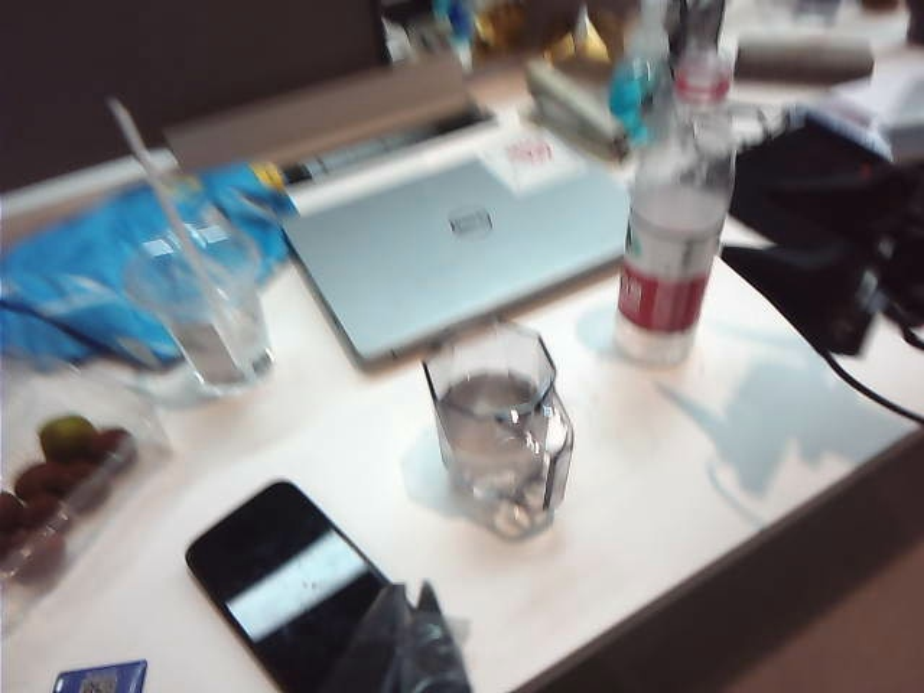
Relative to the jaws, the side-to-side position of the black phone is eleven centimetres to the left.
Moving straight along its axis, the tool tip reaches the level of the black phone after twenty-two centimetres.
